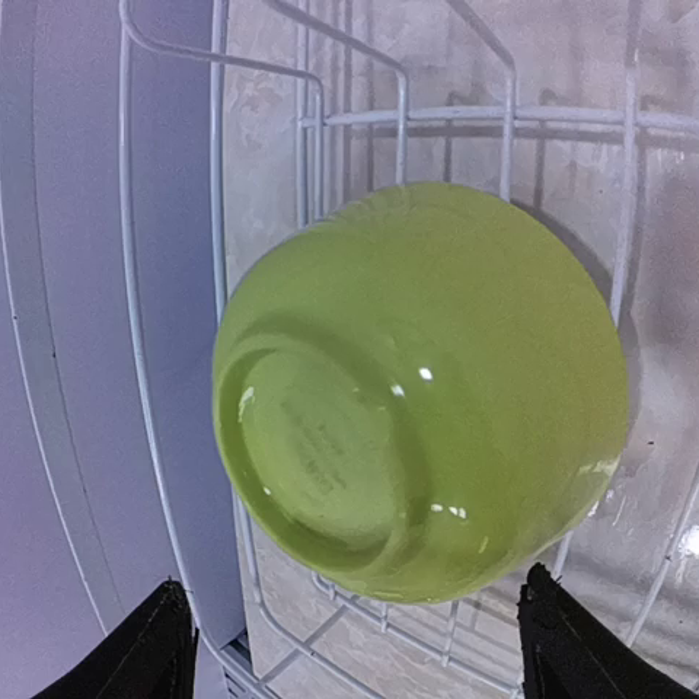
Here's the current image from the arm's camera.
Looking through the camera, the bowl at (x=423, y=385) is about 9cm away.
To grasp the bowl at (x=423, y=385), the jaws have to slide right.
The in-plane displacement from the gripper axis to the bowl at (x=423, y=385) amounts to 1cm right and 4cm up.
